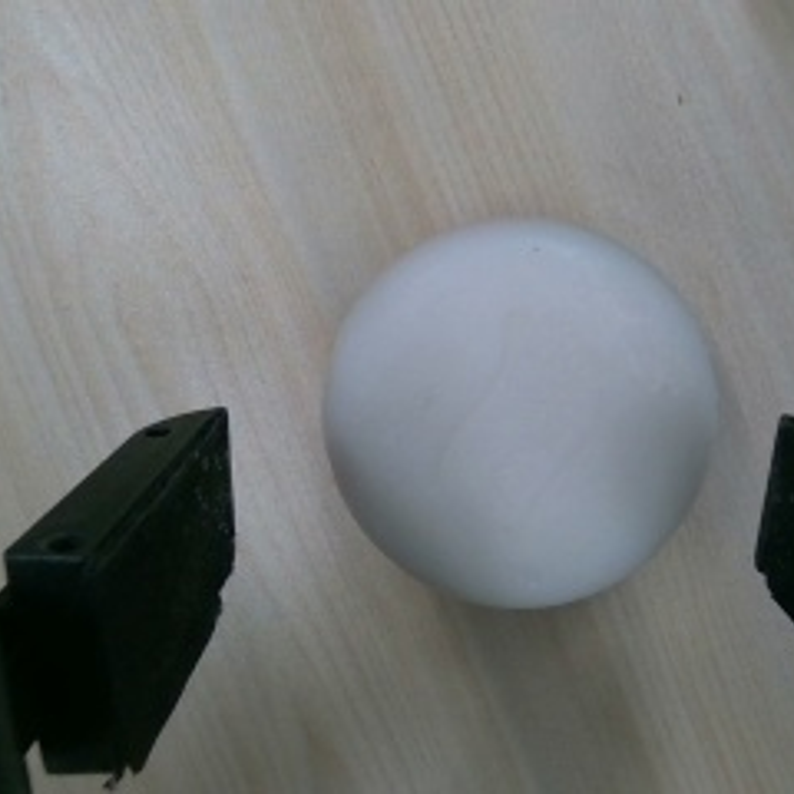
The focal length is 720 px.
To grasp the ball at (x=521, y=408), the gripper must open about 6.3 centimetres.
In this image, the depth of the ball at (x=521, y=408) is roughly 11.5 centimetres.
